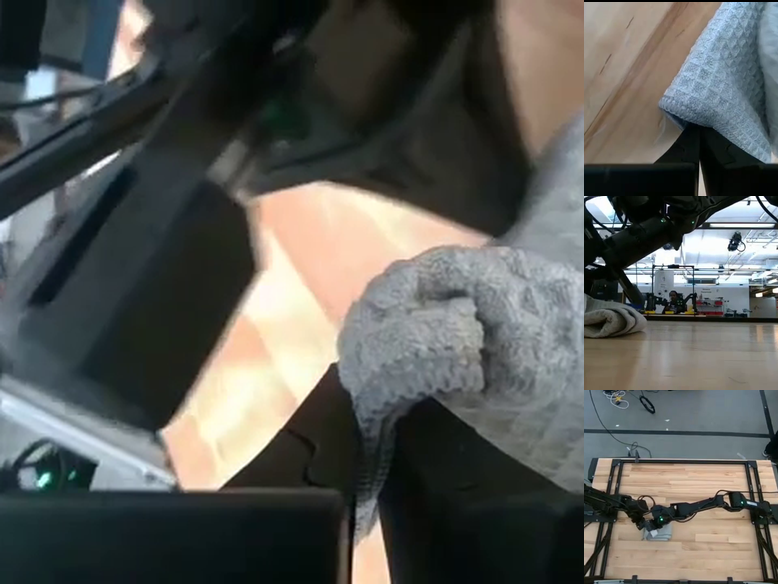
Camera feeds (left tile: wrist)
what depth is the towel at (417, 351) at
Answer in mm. Its depth is about 87 millimetres.
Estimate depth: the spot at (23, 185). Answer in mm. 282 millimetres from the camera.
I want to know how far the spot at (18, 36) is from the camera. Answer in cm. Roughly 60.5 centimetres from the viewpoint.
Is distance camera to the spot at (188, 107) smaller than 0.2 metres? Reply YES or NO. YES.
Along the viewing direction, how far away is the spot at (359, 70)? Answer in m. About 0.101 metres from the camera.
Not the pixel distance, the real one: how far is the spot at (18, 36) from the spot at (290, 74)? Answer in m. ~0.641 metres
